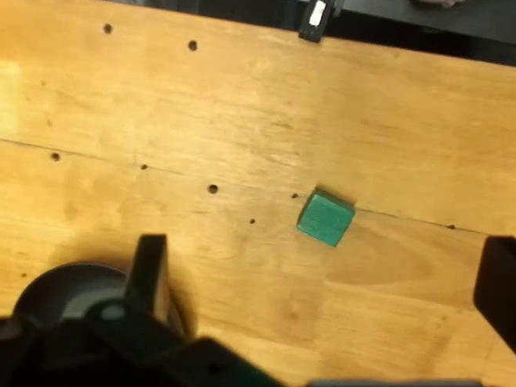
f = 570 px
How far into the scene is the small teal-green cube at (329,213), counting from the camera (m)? 0.502 metres
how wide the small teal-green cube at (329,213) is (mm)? 41 millimetres
